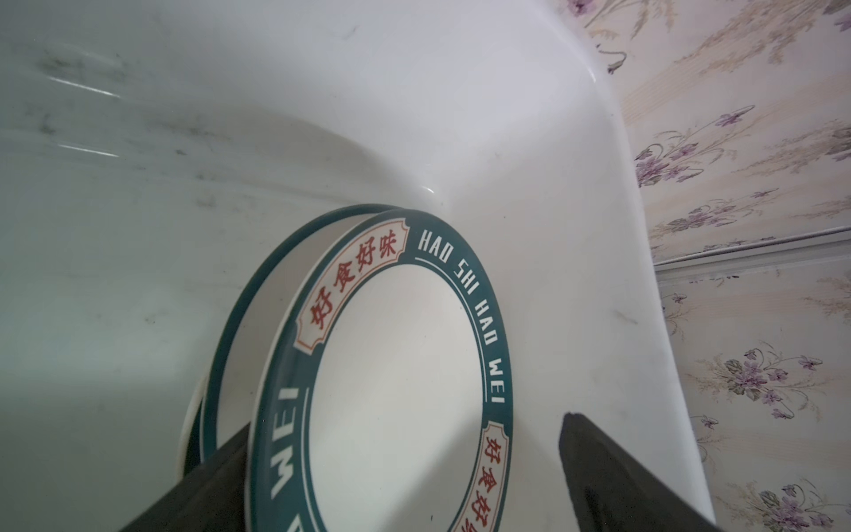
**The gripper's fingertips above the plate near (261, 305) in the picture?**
no

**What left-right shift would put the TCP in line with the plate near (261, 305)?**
6.7cm to the left

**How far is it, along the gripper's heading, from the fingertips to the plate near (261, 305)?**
approximately 4.2cm

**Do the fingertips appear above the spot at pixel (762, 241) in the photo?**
no

